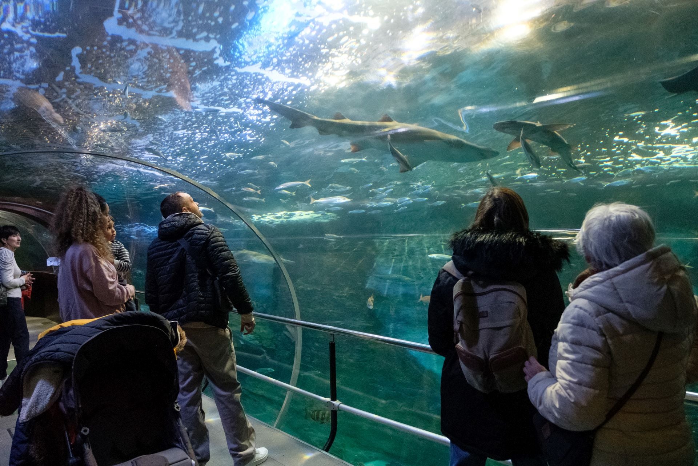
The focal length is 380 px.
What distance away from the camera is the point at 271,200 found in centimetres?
759

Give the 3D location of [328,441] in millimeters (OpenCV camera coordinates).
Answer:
(-150, 1518, 2777)

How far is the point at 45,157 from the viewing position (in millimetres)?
6090

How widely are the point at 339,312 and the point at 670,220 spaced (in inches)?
287

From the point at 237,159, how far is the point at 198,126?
1338 millimetres

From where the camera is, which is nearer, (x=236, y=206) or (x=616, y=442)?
(x=616, y=442)

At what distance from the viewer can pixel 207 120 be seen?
4941 mm

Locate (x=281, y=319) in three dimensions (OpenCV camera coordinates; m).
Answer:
(-0.55, 0.71, 3.14)

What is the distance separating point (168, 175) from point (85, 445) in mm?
5322

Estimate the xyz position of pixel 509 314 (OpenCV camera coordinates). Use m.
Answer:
(0.53, 0.27, 1.24)

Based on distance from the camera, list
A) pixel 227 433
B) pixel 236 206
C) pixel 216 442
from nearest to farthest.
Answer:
pixel 227 433
pixel 216 442
pixel 236 206

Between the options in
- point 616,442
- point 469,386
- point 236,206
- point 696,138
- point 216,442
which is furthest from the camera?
point 696,138

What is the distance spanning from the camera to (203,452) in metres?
2.27

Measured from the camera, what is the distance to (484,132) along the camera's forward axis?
8.07m

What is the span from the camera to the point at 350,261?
363 inches

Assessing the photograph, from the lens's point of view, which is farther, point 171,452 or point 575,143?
point 575,143

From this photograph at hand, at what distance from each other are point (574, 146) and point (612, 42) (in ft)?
11.5

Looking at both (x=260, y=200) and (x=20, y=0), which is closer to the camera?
(x=20, y=0)

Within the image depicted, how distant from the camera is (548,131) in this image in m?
5.31

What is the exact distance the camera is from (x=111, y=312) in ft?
7.22

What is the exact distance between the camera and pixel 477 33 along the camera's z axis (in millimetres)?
4949

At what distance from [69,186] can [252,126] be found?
474 centimetres

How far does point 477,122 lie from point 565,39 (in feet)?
8.87
